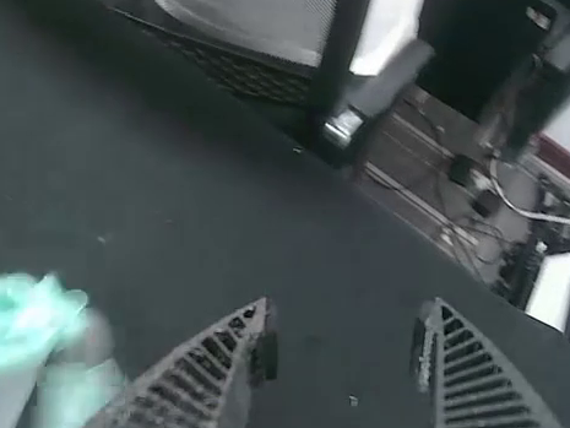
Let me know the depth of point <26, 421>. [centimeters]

34.0 centimeters

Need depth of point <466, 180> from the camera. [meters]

1.521 meters

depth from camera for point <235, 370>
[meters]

0.103 meters

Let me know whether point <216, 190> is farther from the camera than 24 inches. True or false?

false

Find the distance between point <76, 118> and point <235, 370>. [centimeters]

40.2 centimeters

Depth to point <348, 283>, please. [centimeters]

43.9 centimeters

